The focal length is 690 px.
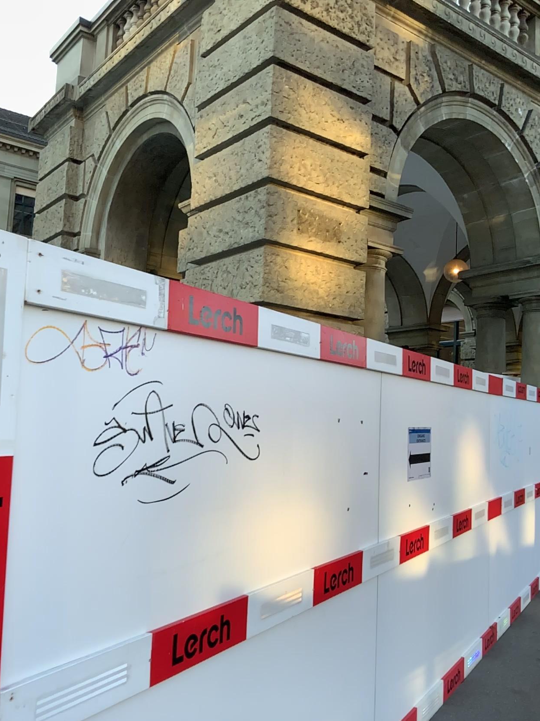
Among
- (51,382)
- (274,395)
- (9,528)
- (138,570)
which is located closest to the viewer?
(9,528)

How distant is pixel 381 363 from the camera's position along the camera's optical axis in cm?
342

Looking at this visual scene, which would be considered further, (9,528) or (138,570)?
(138,570)

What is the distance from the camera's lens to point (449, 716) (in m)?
4.05

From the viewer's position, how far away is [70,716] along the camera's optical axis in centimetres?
168

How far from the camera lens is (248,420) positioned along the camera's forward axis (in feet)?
7.99

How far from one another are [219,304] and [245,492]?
2.19ft

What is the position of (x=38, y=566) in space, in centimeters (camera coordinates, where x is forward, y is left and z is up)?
(162, 54, -48)

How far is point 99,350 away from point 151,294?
0.23 meters

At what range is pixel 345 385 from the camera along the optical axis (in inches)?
122

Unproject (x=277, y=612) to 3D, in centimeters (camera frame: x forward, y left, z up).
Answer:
(259, -3, -94)

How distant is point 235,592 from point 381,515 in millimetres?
1308

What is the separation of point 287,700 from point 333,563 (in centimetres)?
57

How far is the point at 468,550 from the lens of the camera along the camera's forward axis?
4.82 metres

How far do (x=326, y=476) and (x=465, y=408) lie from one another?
1.98 metres

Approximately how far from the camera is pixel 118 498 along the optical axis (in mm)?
1853

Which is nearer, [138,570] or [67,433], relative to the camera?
[67,433]

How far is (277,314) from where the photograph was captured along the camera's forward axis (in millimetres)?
2607

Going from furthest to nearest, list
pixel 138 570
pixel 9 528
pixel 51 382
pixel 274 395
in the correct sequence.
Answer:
pixel 274 395, pixel 138 570, pixel 51 382, pixel 9 528

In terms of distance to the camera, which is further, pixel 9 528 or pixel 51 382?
pixel 51 382

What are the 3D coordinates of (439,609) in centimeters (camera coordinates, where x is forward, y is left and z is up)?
(435, -107, -156)

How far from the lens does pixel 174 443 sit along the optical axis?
2.06 m

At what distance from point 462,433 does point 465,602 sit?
4.02 ft
